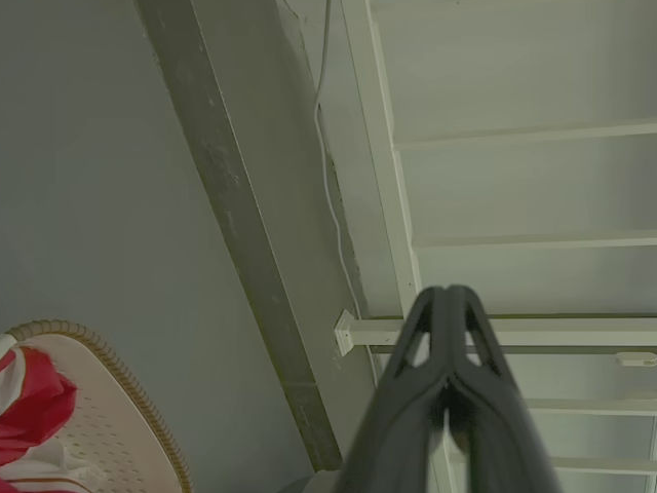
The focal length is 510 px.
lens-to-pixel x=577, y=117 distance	0.93 meters.
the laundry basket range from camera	0.50 meters.
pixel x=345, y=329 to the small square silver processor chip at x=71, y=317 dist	No small square silver processor chip in view.
